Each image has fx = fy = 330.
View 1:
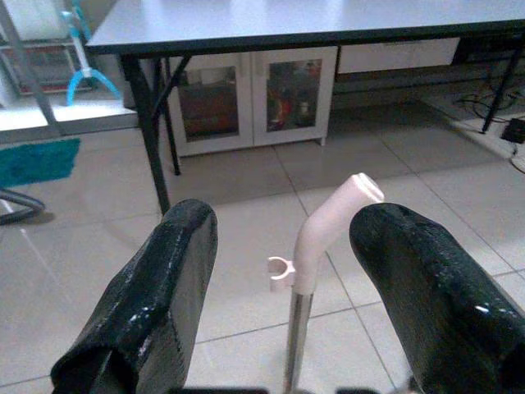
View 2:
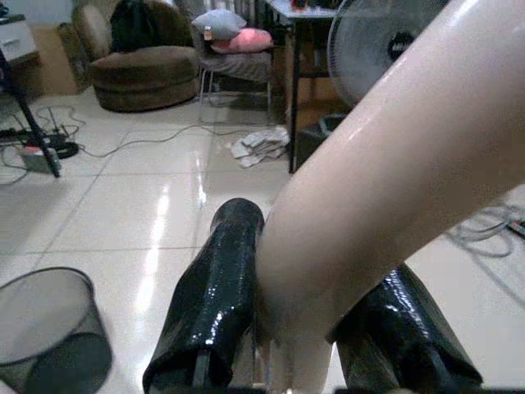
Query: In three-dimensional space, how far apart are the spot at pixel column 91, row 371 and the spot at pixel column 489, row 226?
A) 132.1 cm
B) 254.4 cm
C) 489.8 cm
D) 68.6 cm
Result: A) 132.1 cm
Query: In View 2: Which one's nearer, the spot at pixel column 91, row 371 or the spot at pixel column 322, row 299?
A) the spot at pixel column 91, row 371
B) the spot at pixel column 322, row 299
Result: B) the spot at pixel column 322, row 299
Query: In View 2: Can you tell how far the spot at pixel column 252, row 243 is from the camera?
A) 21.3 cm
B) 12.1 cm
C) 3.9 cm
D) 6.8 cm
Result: D) 6.8 cm
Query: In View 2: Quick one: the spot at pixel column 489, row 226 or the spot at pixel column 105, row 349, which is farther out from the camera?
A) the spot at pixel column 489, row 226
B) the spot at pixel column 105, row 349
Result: A) the spot at pixel column 489, row 226
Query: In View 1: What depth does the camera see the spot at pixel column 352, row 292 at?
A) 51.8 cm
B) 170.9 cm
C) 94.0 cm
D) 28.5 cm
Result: C) 94.0 cm
